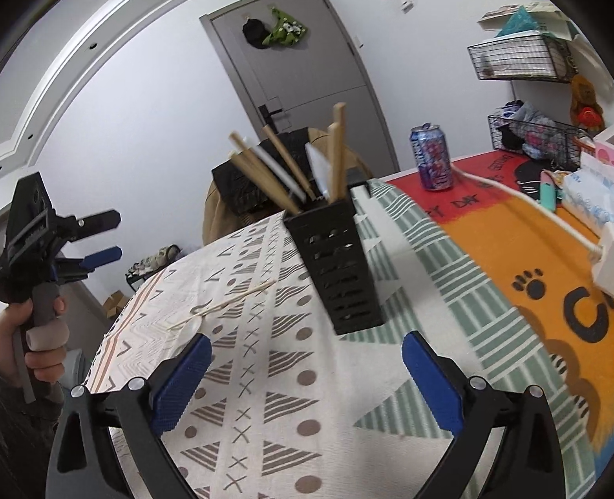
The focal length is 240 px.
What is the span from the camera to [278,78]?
1340 millimetres

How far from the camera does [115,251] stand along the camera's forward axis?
23.2 cm

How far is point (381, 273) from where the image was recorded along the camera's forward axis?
256 millimetres

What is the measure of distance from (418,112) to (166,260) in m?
2.005

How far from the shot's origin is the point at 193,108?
1.373 m

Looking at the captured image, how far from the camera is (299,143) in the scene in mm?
625

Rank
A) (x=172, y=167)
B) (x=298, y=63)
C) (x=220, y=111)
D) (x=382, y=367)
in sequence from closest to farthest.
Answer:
(x=382, y=367) < (x=298, y=63) < (x=220, y=111) < (x=172, y=167)

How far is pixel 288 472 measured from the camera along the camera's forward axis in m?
0.115

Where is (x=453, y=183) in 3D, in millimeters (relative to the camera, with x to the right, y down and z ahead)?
(274, -129, 383)

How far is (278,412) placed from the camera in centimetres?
16.3

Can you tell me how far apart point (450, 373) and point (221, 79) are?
1.856 m

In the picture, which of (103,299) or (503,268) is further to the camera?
(103,299)

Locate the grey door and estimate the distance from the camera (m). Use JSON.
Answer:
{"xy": [305, 85], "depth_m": 1.381}

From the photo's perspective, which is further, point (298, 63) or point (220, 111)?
point (220, 111)

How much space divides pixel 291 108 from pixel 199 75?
73.1 centimetres

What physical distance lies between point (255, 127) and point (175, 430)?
1708mm

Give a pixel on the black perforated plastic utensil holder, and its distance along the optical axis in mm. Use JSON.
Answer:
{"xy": [341, 265], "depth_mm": 174}

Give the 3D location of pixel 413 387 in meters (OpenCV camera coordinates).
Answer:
(0.078, 0.098, 0.141)

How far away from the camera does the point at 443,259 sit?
0.749 feet
